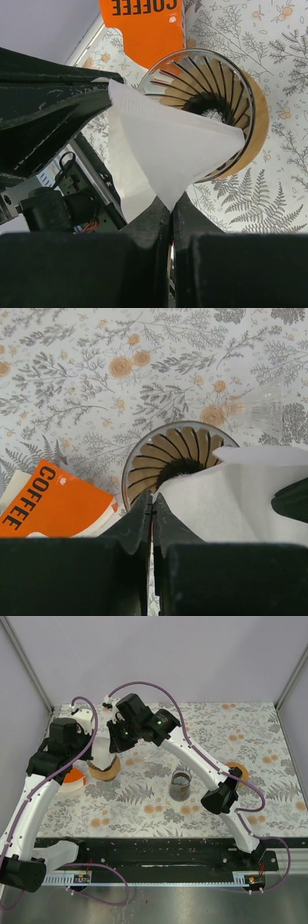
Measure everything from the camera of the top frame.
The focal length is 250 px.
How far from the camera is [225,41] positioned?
14.99 inches

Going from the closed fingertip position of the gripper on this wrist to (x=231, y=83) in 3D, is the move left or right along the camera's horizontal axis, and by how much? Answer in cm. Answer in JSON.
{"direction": "right", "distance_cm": 5.3}

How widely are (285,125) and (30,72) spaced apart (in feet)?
1.097

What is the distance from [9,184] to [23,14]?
0.448m

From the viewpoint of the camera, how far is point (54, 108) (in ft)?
0.376

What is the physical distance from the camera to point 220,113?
251mm

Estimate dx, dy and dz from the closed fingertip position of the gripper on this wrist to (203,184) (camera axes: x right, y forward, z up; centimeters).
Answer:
(7.2, 26.0, -3.0)

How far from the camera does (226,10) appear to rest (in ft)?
1.238

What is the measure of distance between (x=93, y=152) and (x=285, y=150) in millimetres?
355

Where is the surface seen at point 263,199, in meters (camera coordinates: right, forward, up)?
(0.164, 0.364, -0.069)

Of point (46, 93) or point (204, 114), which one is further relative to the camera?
point (204, 114)

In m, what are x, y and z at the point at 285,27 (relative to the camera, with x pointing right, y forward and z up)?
(0.185, 0.339, 0.179)

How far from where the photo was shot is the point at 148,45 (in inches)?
14.85

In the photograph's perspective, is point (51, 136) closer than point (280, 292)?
No

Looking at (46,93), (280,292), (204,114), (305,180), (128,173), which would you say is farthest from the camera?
(305,180)

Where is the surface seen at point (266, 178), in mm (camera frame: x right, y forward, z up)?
(168, 360, -37)

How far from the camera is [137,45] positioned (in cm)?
38.1

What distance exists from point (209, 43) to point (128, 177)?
0.332 metres

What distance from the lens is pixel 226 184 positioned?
390mm

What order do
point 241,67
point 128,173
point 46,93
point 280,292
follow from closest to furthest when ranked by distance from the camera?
point 280,292 < point 46,93 < point 128,173 < point 241,67

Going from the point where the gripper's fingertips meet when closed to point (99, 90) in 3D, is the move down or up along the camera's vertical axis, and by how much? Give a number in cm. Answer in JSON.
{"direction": "up", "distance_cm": 5.4}

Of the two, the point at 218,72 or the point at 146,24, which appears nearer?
the point at 218,72

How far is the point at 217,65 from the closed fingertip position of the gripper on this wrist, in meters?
0.111

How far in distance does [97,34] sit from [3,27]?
0.526 feet

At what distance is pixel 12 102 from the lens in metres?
0.100

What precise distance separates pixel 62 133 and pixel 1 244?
12.4cm

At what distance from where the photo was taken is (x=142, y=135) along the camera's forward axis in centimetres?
12.0
